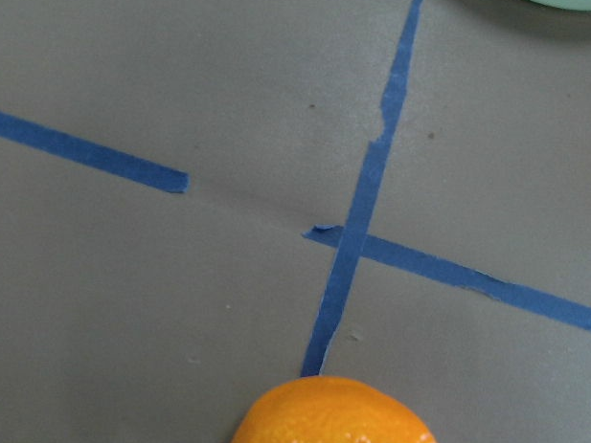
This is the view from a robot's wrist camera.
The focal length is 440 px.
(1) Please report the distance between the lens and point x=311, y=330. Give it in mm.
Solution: 176 mm.
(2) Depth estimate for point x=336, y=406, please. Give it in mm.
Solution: 131 mm.
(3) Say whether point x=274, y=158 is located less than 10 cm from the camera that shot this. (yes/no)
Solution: No.
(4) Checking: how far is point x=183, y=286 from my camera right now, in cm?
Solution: 17.4 cm.
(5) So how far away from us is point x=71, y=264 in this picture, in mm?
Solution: 171 mm.
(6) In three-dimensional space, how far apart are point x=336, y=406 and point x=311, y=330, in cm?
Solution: 4.7 cm.
